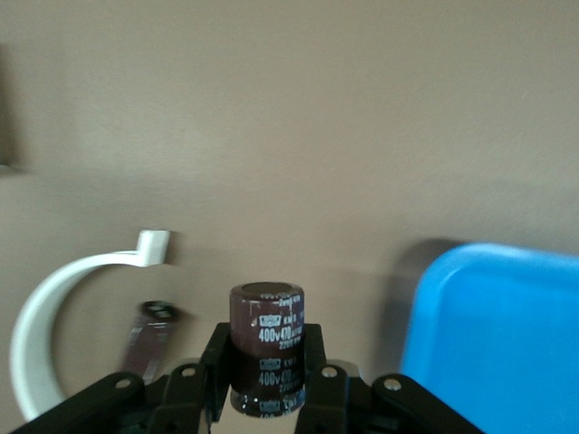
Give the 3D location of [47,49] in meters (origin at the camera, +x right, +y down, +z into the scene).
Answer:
(-0.180, -0.124, 0.267)

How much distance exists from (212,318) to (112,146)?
0.147 metres

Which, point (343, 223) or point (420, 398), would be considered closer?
point (420, 398)

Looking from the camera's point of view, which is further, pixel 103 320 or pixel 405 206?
pixel 103 320

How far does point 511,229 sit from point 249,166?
0.609 ft

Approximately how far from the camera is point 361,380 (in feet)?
0.400

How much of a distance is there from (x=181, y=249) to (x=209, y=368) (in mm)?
154

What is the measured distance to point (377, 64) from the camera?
0.806 ft

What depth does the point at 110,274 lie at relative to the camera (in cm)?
27.2

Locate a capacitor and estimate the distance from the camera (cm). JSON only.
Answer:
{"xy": [266, 336], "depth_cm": 13.2}

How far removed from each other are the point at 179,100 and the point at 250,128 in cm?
5.6

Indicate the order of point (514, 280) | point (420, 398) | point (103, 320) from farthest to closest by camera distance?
point (103, 320) → point (514, 280) → point (420, 398)

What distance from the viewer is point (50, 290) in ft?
0.826

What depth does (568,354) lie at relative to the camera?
0.797 feet

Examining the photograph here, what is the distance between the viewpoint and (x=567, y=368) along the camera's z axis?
0.244m

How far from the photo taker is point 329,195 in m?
0.254

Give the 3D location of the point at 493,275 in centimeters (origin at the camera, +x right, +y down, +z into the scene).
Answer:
(13.9, 4.0, 24.4)

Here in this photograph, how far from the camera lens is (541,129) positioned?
0.782ft
